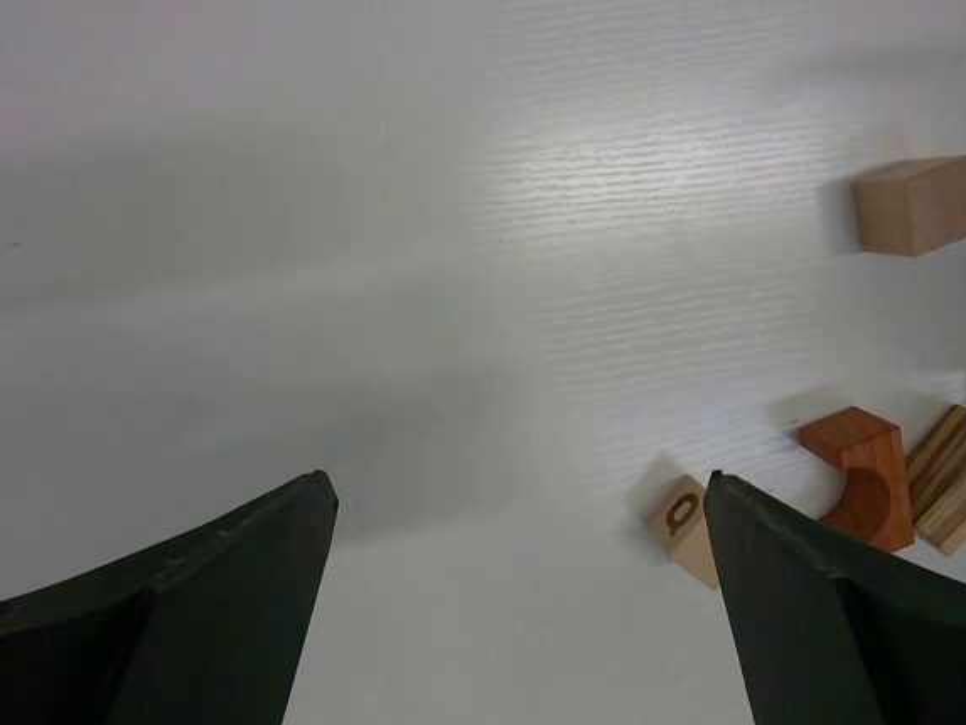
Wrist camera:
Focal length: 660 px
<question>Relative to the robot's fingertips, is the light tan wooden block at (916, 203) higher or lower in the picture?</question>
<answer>higher</answer>
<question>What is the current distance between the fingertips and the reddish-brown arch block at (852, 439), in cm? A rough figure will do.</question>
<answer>18</answer>
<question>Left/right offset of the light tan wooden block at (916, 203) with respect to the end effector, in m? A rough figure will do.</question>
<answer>right: 0.15</answer>
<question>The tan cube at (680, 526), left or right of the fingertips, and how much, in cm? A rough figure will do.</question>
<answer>right: 6</answer>
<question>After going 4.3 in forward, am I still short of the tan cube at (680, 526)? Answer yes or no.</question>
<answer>no</answer>
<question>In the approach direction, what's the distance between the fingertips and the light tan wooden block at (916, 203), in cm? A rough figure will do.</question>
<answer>13</answer>
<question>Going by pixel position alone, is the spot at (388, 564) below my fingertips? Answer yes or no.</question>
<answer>yes</answer>
